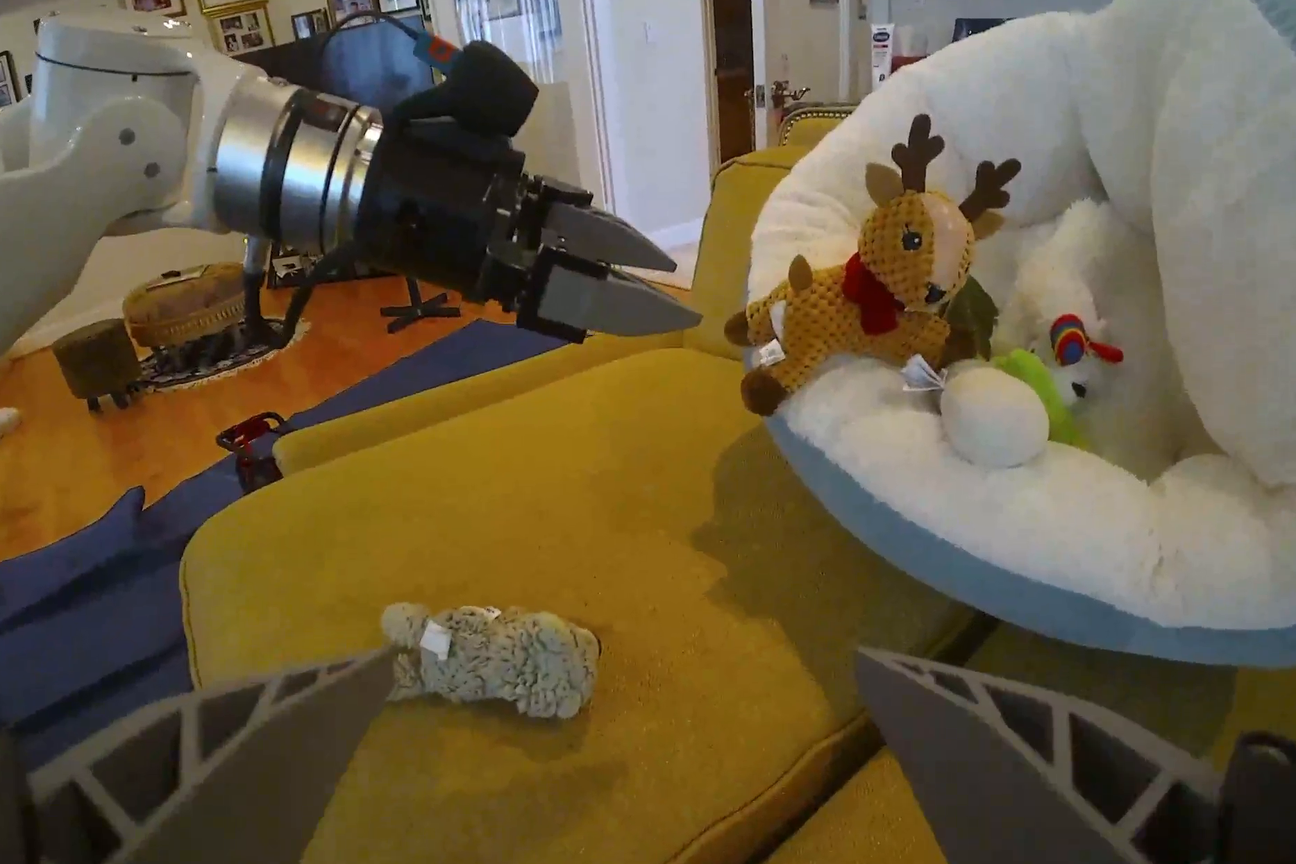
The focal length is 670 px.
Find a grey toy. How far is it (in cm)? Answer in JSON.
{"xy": [495, 661], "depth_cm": 37.2}
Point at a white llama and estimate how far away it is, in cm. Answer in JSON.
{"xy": [1080, 370], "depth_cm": 42.8}
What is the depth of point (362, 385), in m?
2.571
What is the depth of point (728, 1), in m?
3.355
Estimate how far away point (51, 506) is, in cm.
213.6
